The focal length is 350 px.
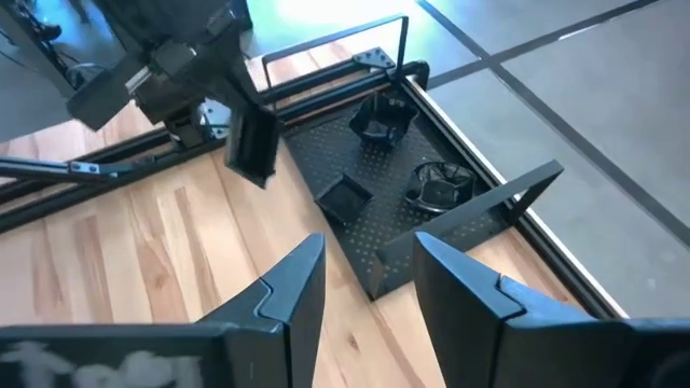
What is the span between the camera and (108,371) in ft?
0.110

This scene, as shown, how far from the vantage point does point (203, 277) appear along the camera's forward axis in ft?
1.539

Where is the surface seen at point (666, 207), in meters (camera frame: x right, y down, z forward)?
(1.366, 0.069, 1.466)

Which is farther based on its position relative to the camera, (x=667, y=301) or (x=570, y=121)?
(x=570, y=121)

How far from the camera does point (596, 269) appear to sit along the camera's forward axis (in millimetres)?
1326

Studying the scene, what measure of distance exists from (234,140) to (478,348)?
0.914ft

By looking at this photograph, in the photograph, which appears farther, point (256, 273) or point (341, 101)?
point (341, 101)

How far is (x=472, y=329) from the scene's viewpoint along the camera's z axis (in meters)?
0.070

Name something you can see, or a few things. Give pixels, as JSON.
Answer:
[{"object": "black perforated tray", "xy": [371, 243]}]

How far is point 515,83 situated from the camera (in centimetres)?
187.4

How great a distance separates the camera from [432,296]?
0.090 metres

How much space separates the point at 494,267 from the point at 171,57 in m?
0.439

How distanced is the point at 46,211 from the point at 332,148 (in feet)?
1.445

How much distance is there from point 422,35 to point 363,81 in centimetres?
172.2

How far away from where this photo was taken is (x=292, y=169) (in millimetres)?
559

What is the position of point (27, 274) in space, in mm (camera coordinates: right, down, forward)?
(-432, 114, 475)

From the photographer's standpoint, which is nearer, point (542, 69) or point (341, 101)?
point (341, 101)

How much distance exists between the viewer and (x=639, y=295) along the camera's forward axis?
1274 millimetres
